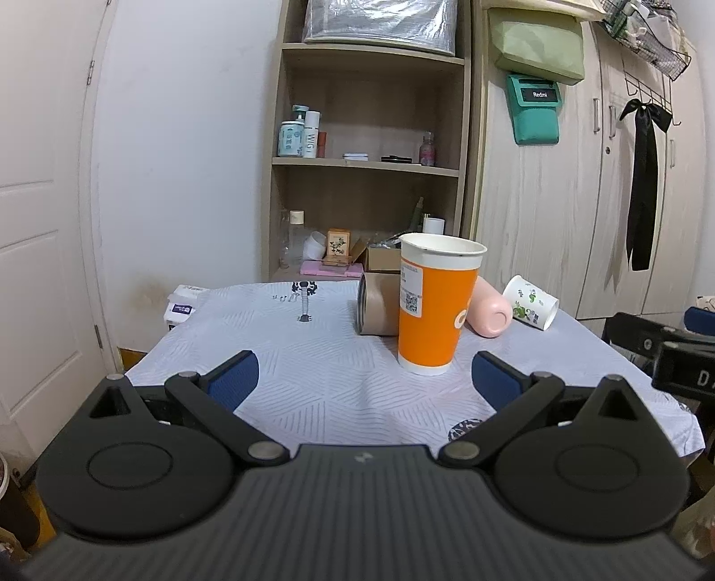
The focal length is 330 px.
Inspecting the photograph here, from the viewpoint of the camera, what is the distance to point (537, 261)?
77.8 cm

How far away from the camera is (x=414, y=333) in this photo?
0.317 meters

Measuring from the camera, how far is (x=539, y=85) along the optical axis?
0.606 m

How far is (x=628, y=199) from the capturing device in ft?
2.417

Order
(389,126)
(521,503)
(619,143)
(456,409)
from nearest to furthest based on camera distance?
(521,503) < (456,409) < (619,143) < (389,126)

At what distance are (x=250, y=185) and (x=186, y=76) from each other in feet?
1.713

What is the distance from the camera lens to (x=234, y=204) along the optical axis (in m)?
1.107

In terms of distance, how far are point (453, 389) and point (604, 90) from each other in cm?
93.6

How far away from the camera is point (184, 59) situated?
3.061 feet

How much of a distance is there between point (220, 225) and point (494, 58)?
1.020 m

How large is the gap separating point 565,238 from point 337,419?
0.790 meters

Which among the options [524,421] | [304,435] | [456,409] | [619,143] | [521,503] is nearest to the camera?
[521,503]

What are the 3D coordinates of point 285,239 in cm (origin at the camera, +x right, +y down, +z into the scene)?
(-21.5, -10.8, 93.8)

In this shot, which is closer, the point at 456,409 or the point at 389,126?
the point at 456,409

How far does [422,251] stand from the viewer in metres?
0.287

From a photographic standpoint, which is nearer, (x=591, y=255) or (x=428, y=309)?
(x=428, y=309)

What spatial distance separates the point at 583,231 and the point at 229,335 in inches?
34.50

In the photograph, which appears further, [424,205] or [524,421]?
[424,205]

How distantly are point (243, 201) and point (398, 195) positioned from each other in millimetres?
535

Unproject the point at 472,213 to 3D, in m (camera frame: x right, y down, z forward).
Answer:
(0.261, -0.150, 0.747)

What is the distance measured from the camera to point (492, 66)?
632 mm

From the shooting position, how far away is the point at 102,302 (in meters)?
1.117

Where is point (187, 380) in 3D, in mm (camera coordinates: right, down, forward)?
(-52, 31, 87)
